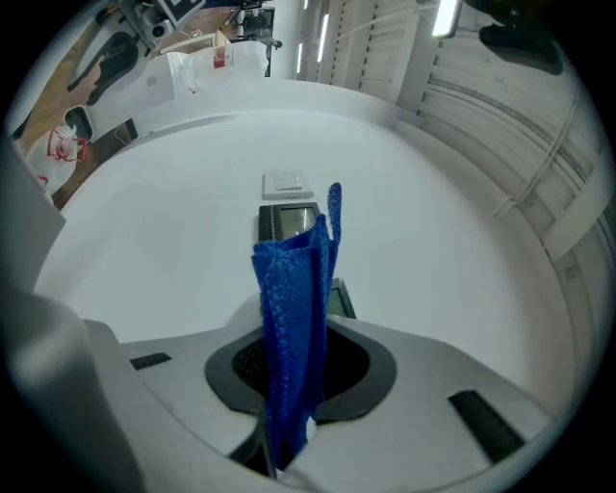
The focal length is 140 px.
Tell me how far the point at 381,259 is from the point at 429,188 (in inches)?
16.34

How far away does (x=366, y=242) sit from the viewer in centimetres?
20.5

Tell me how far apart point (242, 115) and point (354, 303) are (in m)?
1.20

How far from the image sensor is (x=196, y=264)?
0.14 m

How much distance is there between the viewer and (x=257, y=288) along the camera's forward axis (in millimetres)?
142

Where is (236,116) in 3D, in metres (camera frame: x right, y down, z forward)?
(-0.474, -0.844, 0.718)

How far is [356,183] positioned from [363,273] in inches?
8.67

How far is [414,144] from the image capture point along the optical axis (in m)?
0.91

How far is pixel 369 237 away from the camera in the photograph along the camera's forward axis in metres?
0.21

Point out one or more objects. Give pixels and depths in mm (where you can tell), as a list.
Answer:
- display panel (284, 222): 189 mm
- cloth (295, 318)

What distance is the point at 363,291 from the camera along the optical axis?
15.8 centimetres

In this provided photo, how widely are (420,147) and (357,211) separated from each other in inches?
51.52

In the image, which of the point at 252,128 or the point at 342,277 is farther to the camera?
the point at 252,128

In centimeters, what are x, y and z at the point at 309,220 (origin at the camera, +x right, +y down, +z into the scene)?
(0.2, -3.2, 19.8)

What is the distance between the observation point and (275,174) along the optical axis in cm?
27.1

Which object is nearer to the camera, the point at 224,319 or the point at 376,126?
the point at 224,319

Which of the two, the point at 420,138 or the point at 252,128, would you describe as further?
the point at 420,138

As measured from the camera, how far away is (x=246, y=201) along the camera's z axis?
0.22 metres
